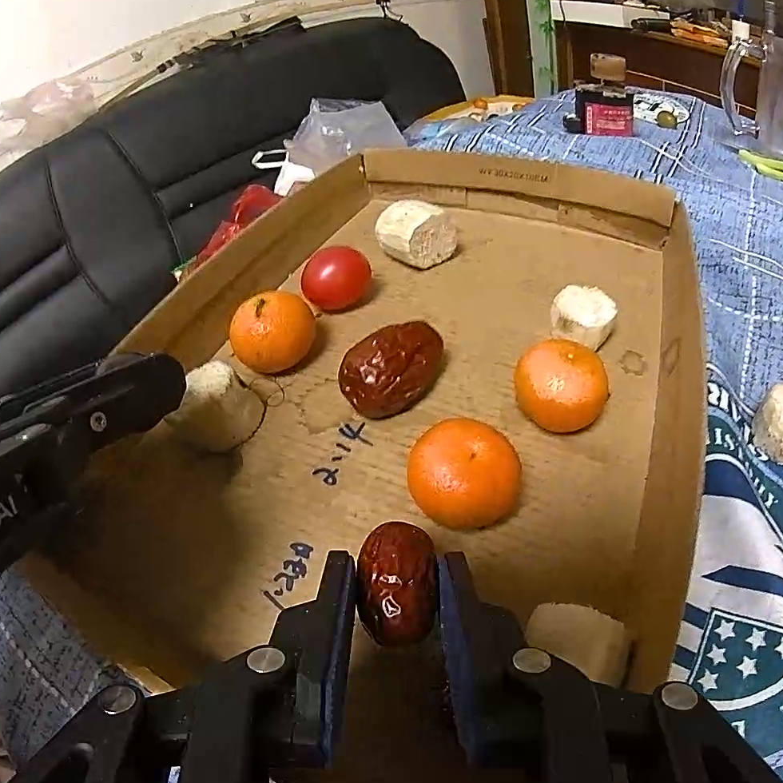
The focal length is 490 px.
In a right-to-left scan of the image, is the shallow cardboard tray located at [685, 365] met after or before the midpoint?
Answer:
Before
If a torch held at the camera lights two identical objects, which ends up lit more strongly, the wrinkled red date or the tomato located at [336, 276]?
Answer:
The wrinkled red date
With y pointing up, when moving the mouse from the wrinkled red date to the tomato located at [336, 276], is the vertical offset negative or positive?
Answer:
Positive
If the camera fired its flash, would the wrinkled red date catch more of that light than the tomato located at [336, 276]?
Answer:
Yes
